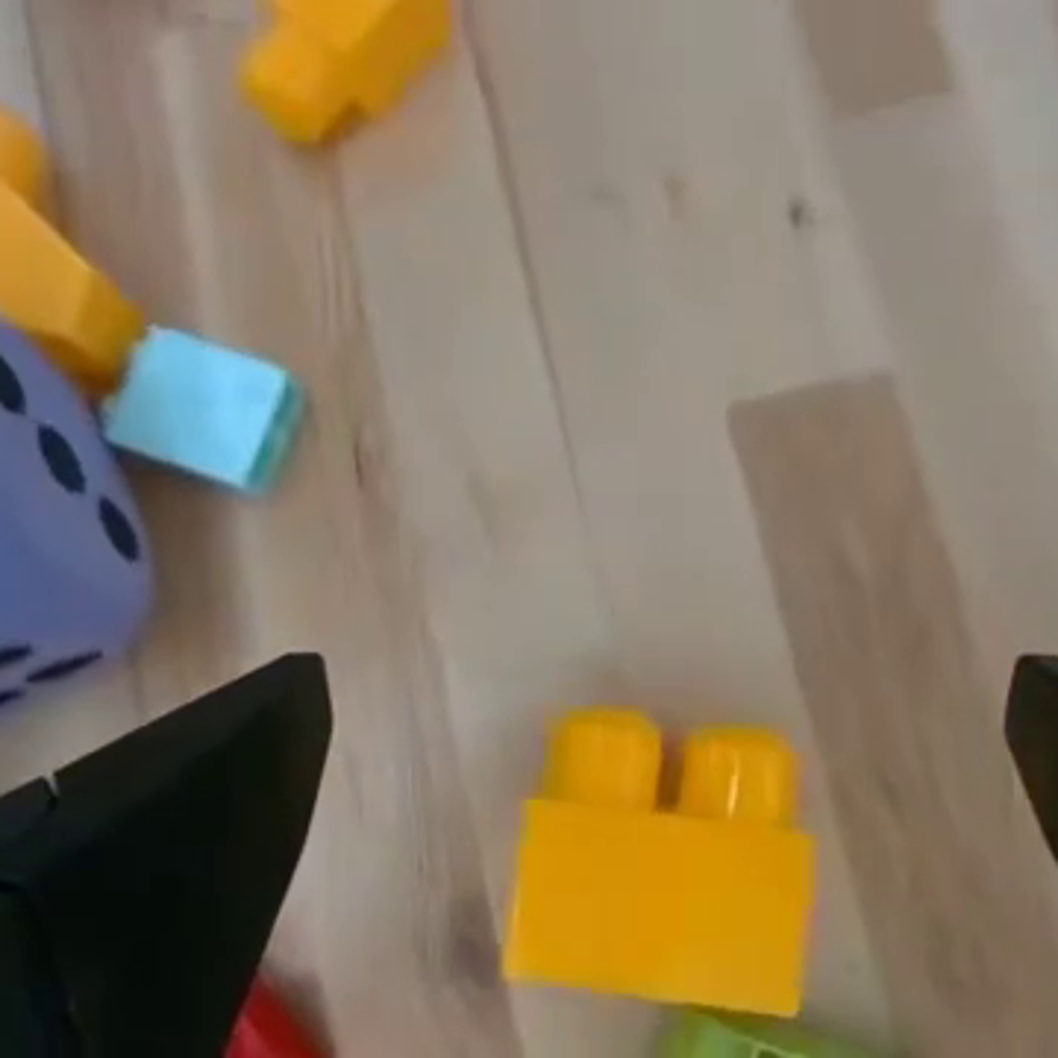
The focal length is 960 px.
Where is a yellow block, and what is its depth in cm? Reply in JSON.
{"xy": [662, 877], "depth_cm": 20.1}
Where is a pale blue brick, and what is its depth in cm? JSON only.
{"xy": [201, 409], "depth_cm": 23.6}
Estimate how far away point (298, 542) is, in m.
0.246
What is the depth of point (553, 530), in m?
0.247
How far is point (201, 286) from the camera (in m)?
0.258
